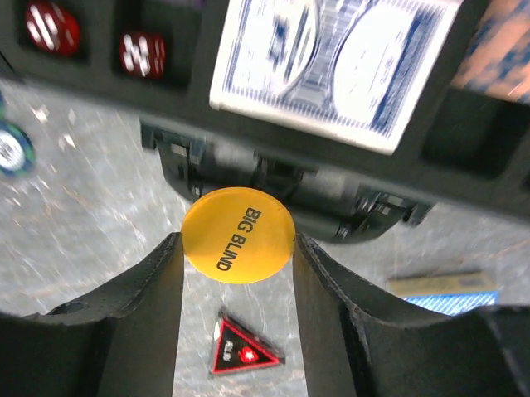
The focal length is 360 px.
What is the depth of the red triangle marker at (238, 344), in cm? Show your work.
True span: about 4.8 cm
Opposite edges: (215, 342), (274, 348)
Apparent span = sqrt((274 - 215)^2 + (348 - 342)^2) = 59 px
Distance = focal length * true span / apparent span = 360 * 4.8 / 59 = 29.3 cm
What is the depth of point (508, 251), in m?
0.240
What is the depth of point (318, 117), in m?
0.165
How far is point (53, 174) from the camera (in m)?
0.262
